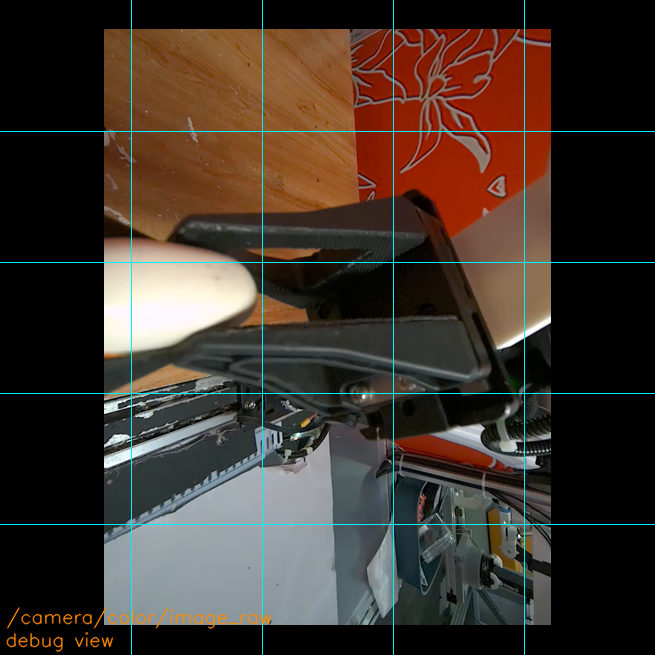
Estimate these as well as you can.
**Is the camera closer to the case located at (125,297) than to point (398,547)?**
yes

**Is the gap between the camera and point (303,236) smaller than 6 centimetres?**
no

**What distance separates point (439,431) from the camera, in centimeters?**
Looks like 12.8 centimetres.

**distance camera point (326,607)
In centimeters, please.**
About 56.0 centimetres from the camera.

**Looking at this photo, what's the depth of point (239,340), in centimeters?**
7.4 centimetres, roughly.

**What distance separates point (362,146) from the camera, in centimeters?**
Approximately 72.8 centimetres.

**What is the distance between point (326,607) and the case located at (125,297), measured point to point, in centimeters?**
I'd say 68.8 centimetres.

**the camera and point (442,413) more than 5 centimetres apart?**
yes

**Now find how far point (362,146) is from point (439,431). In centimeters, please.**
I get 77.2 centimetres.

